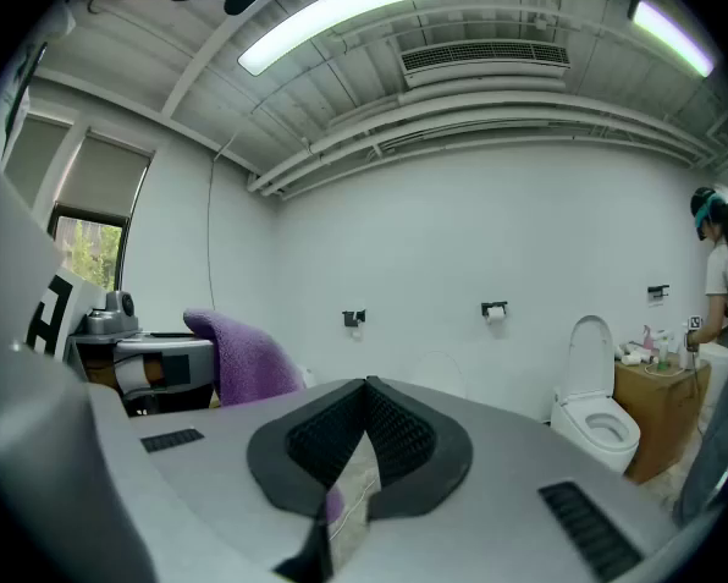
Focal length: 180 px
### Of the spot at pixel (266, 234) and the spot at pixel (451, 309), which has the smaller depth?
spot at pixel (451, 309)

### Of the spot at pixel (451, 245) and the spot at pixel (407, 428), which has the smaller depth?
spot at pixel (407, 428)

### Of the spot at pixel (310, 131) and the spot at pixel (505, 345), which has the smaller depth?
spot at pixel (505, 345)

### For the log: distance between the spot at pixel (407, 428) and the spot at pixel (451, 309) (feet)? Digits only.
4.5

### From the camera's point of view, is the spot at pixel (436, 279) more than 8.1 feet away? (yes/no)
no

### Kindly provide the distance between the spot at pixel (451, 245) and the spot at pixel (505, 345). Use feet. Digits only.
2.8

